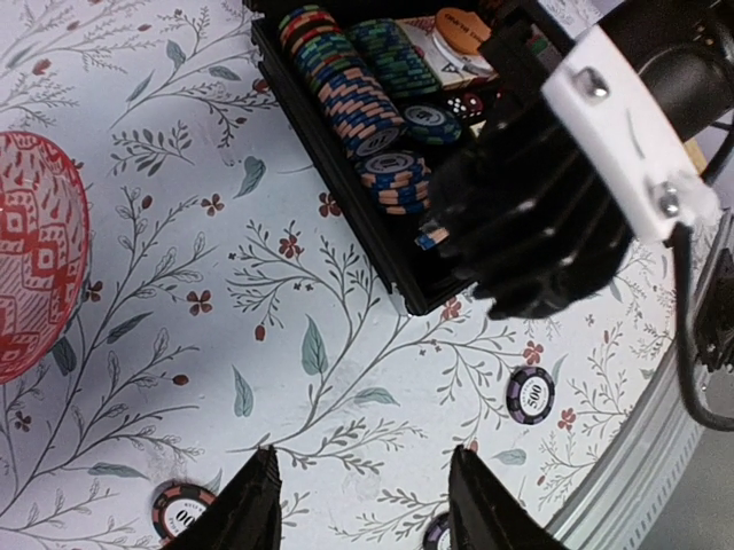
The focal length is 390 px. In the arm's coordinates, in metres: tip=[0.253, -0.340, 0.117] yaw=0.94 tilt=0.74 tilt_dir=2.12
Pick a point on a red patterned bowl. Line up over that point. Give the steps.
Red patterned bowl: pixel (44, 217)
Where the gripper would land: (296, 412)
Error right in the image: about -0.146 m
Error up in the image: about 0.094 m
Image right, in the arm's axes = (cos(yaw), sin(yaw)) = (cos(0.94), sin(0.94)) = (0.590, 0.808)
Image up, in the arm's axes = (-sin(yaw), cos(yaw)) = (-0.808, 0.590)
Move = error right * image right + error up * image up = -0.146 * (0.590, 0.808) + 0.094 * (-0.808, 0.590) = (-0.162, -0.063) m
New position = tip + move = (0.253, -0.340) + (-0.162, -0.063) = (0.091, -0.403) m
Distance to move = sqrt((-0.162)^2 + (-0.063)^2) = 0.174 m
Lined up before moving (within 0.02 m)? 0.174 >= 0.02, so no
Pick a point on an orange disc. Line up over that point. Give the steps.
Orange disc: pixel (465, 31)
Where the gripper would land: (296, 412)
Error right in the image: about 0.103 m
Error up in the image: about 0.256 m
Image right, in the arm's axes = (cos(yaw), sin(yaw)) = (cos(0.94), sin(0.94)) = (0.590, 0.808)
Image up, in the arm's axes = (-sin(yaw), cos(yaw)) = (-0.808, 0.590)
Move = error right * image right + error up * image up = 0.103 * (0.590, 0.808) + 0.256 * (-0.808, 0.590) = (-0.146, 0.234) m
New position = tip + move = (0.253, -0.340) + (-0.146, 0.234) = (0.107, -0.106) m
Distance to move = sqrt((-0.146)^2 + 0.234^2) = 0.276 m
Lined up before moving (within 0.02 m)? 0.276 >= 0.02, so no
